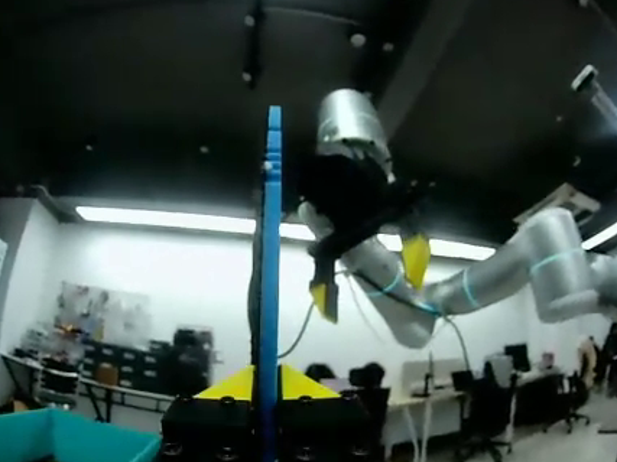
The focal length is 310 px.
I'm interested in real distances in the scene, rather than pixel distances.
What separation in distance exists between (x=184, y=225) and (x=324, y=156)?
3032mm

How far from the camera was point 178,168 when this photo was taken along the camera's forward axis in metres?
3.162

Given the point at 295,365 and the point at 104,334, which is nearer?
the point at 104,334

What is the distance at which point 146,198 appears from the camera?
2932 millimetres

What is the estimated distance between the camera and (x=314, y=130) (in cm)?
296.9

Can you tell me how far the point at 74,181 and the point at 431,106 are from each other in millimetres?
3971

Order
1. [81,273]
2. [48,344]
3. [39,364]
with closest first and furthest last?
[39,364] → [48,344] → [81,273]

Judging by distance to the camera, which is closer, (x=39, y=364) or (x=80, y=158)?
(x=39, y=364)

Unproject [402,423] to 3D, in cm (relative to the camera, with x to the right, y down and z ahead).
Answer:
(114.5, 214.7, 286.3)

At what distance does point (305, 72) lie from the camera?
2.340 meters

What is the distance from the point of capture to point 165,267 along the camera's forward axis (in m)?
3.084

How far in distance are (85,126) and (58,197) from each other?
0.904 metres

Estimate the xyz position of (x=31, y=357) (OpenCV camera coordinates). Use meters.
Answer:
(-3.036, 1.372, 2.103)

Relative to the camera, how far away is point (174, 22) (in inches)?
69.72

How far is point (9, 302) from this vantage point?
1961mm

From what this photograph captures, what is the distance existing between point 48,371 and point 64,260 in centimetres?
182.3

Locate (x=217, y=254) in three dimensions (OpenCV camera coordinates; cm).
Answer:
(-100.8, 26.1, 328.1)

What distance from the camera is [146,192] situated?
9.700 feet

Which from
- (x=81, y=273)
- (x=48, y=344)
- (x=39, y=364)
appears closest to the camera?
(x=39, y=364)

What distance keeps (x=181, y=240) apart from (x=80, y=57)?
90.77 inches

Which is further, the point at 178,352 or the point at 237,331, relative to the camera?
the point at 237,331

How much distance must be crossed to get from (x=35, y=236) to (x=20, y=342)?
50.61 inches

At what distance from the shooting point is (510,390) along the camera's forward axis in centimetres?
206.2
